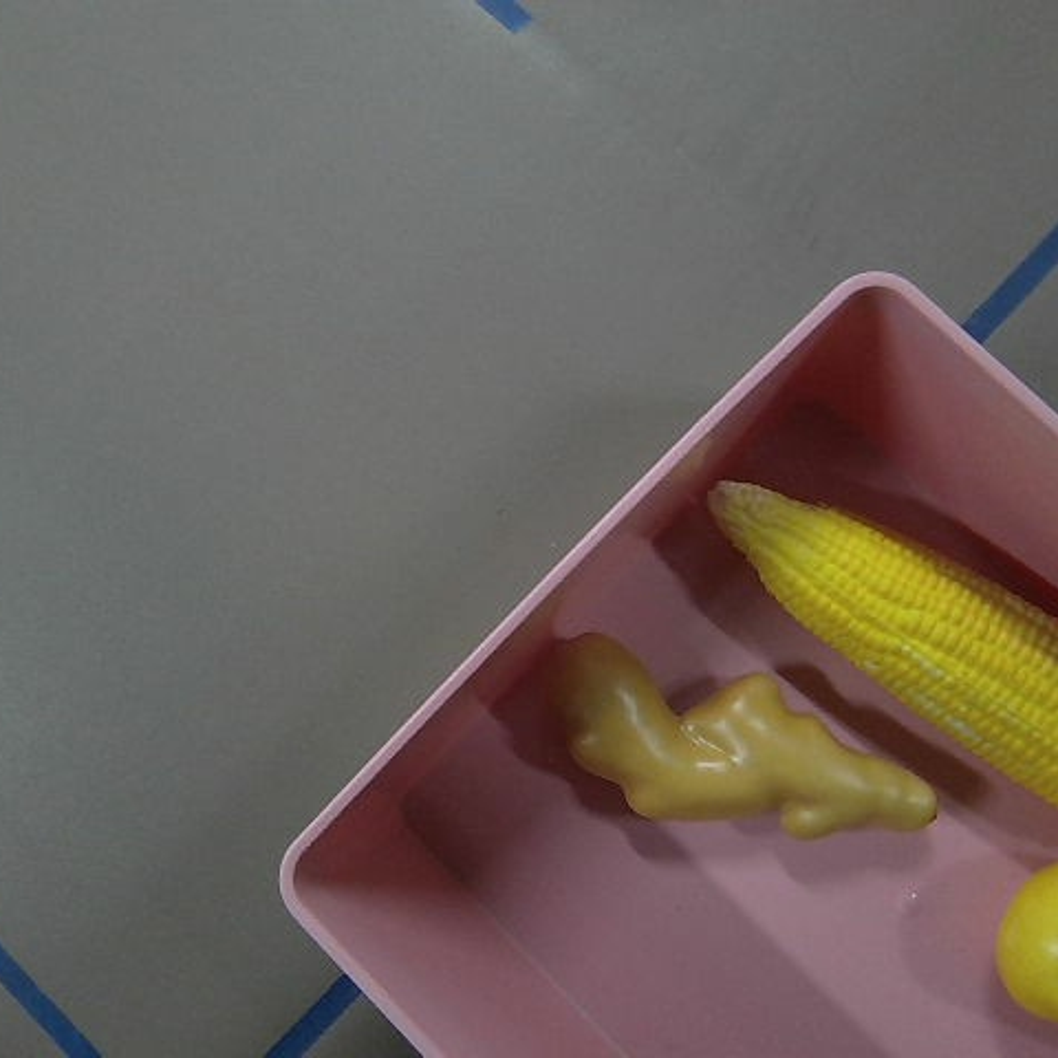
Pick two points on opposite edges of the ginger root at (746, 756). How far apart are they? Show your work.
Physical size ≈ 12.6 cm
Endpoints: (560, 711), (937, 803)
Apparent size = √((937 - 560)² + (803 - 711)²) = 388 px
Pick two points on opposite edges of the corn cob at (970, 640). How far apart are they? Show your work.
Physical size ≈ 4.8 cm
Endpoints: (925, 716), (1002, 588)
Apparent size = √((1002 - 925)² + (716 - 588)²) = 149 px
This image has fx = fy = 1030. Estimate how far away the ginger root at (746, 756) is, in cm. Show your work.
Depth = focal length · physical size / apparent size = 1030 · 12.6 / 388 = 33.4 cm
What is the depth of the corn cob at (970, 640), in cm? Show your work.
Depth = focal length · physical size / apparent size = 1030 · 4.8 / 149 = 33.2 cm
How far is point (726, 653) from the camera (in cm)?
36.8
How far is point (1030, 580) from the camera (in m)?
0.353
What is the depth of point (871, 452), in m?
0.368
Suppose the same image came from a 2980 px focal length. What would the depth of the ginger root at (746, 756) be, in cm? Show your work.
Depth = focal length · physical size / apparent size = 2980 · 12.6 / 388 = 96.8 cm
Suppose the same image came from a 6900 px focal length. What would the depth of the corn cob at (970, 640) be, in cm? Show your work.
Depth = focal length · physical size / apparent size = 6900 · 4.8 / 149 = 222.3 cm
